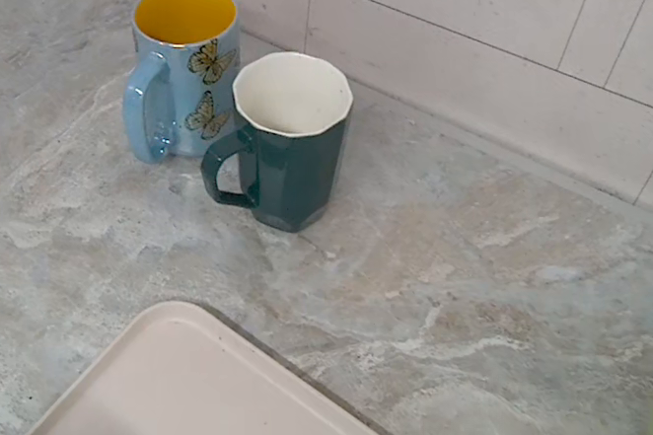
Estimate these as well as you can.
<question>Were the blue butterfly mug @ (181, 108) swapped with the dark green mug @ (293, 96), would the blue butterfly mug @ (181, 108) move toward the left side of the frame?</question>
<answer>no</answer>
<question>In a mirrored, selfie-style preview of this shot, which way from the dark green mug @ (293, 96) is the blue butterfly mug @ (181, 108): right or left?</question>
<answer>right</answer>
